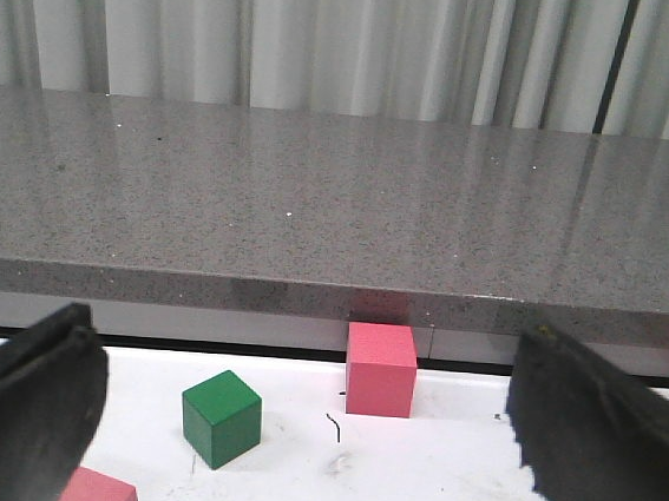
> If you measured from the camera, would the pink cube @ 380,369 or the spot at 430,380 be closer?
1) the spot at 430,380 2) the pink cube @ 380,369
2
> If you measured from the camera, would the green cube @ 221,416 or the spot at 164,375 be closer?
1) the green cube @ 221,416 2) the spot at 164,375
1
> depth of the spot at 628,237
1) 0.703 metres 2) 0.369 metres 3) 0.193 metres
1
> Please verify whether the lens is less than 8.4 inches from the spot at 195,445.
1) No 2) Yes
1
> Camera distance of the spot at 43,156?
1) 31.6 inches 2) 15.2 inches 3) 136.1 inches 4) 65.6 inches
1
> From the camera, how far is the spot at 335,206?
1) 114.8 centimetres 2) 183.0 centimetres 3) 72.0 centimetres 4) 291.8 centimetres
3
